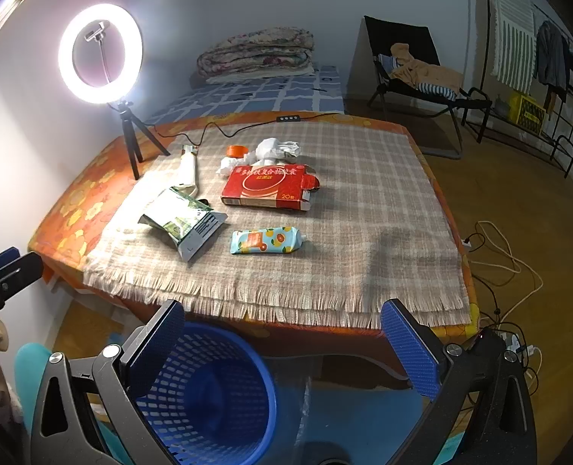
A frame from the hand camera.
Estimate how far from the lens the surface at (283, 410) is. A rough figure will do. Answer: I'd estimate 40 cm.
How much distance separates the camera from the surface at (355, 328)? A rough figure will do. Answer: The camera is 25 cm from the surface at (355, 328).
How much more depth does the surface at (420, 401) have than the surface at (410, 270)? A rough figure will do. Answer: About 7 cm.
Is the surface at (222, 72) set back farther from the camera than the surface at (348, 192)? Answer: Yes
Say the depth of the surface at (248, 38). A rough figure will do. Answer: Its depth is about 100 cm.
